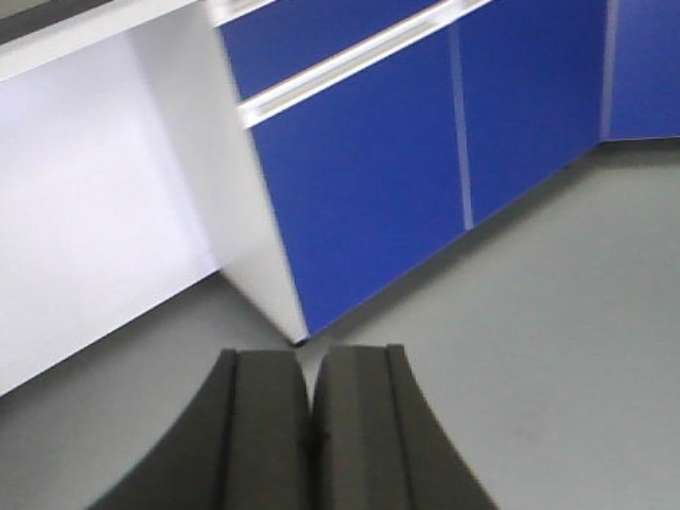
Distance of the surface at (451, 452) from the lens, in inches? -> Approx. 3.5 inches
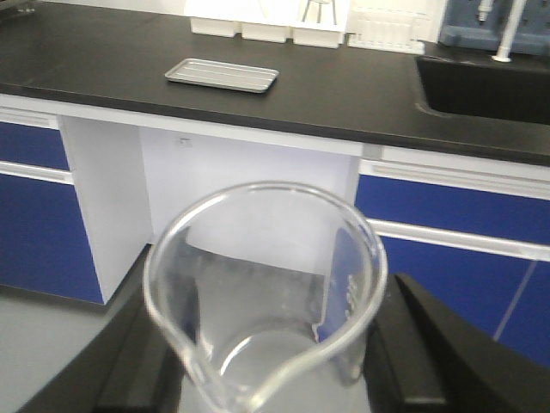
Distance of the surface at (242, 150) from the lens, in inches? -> Approx. 52.0 inches
